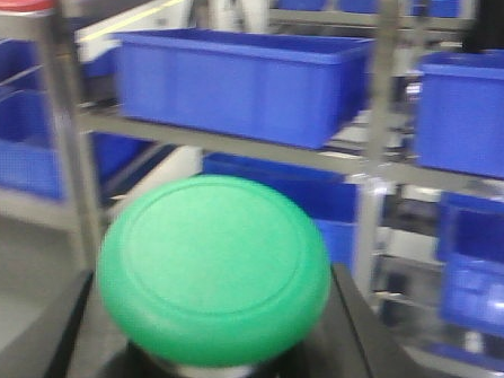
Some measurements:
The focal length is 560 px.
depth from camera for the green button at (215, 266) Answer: Somewhere near 8.8 centimetres.
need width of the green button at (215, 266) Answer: 3.7 centimetres, roughly.
